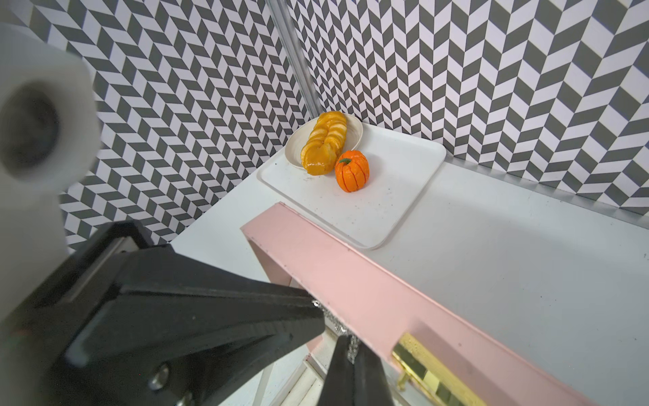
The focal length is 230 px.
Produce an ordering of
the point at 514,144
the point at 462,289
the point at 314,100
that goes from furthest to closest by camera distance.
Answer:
the point at 314,100
the point at 514,144
the point at 462,289

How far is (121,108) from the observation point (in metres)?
0.42

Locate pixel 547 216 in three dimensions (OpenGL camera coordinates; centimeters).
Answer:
(31.0, -1.0, -33.1)

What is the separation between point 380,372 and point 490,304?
11.46 inches

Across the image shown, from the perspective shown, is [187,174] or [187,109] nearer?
[187,109]

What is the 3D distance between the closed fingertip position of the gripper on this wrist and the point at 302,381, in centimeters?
18.0

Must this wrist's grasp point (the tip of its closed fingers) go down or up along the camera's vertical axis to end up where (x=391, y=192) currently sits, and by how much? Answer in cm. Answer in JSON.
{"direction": "up", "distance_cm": 8.1}

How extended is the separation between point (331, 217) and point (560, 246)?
33.4cm

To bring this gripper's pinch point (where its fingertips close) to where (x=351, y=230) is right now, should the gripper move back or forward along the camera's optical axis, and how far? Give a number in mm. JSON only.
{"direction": "forward", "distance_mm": 299}

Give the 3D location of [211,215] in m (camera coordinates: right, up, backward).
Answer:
(-0.298, -0.013, -0.543)

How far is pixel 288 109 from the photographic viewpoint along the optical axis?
0.65 m

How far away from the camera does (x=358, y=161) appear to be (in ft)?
1.40

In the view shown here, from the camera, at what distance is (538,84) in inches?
11.35

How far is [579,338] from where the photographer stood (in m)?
0.25

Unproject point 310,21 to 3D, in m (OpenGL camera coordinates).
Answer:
(-0.053, 0.379, -0.491)

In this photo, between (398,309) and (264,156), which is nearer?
(398,309)

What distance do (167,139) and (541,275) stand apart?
0.69 meters

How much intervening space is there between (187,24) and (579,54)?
0.61 metres

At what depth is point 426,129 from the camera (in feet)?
1.48

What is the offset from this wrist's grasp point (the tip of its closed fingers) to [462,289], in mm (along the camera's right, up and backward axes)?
(164, -48, -207)

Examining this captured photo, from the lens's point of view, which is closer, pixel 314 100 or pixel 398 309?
pixel 398 309

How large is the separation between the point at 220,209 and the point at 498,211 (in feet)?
1.85

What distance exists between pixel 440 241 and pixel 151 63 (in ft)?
1.95

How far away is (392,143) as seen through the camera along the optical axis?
49.6 cm

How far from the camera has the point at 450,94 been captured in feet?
1.23

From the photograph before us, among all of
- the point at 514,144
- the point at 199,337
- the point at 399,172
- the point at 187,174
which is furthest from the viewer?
the point at 187,174

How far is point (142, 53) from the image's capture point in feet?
1.35
